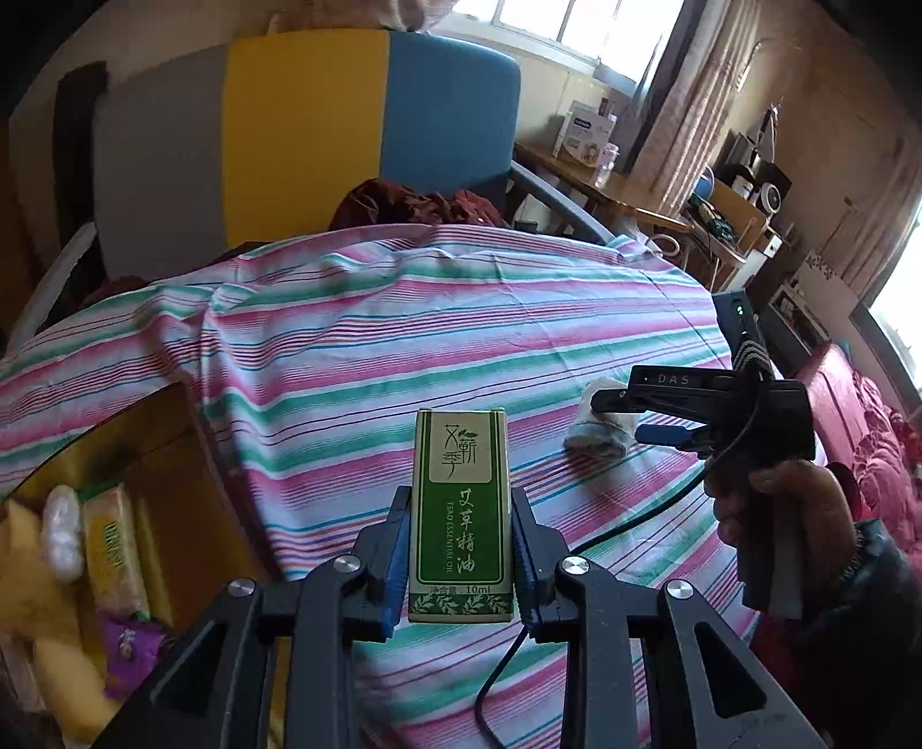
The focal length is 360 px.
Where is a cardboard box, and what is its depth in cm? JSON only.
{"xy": [459, 518], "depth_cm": 10.4}
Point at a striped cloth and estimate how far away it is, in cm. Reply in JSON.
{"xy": [312, 347], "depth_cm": 28.4}
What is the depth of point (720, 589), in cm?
22.5
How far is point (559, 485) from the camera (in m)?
0.266
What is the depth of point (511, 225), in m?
1.256
